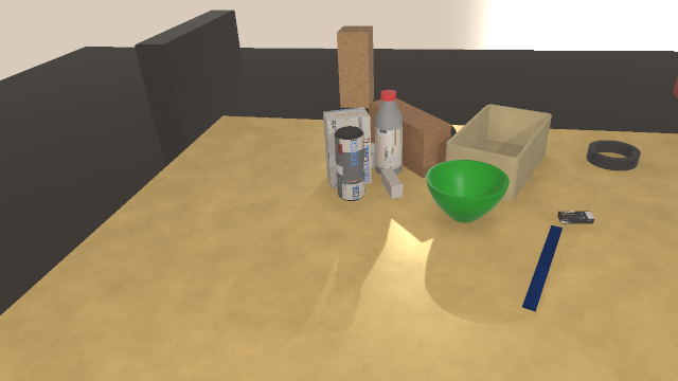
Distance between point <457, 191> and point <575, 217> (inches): 7.9
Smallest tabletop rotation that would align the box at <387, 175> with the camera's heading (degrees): 10
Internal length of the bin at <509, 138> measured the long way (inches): 9.0
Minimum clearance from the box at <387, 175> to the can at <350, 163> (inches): 1.7
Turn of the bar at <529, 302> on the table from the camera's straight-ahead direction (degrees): 31
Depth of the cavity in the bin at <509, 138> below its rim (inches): 3.2
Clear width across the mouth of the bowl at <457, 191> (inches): 5.1
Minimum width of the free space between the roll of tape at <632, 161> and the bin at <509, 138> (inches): 3.2
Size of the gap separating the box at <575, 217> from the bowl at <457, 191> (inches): 4.1
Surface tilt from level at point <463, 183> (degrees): 58
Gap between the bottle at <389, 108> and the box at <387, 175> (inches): 0.7
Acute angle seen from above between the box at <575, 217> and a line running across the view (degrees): 6
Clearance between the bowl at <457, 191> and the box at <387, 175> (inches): 2.5
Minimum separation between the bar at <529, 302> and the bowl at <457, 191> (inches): 3.6
